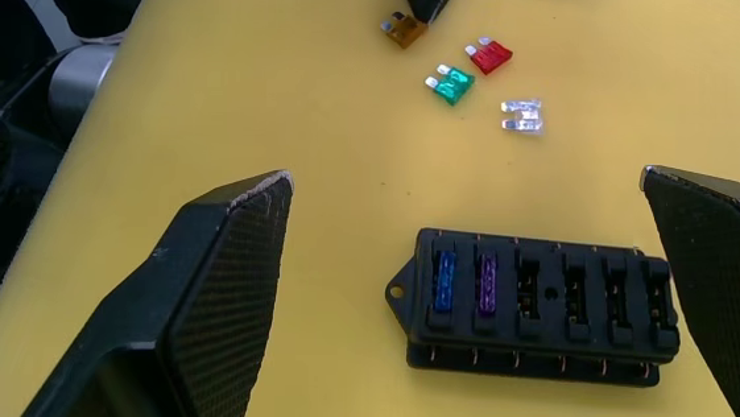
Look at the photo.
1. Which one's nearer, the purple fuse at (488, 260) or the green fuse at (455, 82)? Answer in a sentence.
It looks like the purple fuse is nearer.
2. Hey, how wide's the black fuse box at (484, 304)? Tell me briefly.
0.05 m wide.
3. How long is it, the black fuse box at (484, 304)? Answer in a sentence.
I make the black fuse box at (484, 304) about 0.10 m.
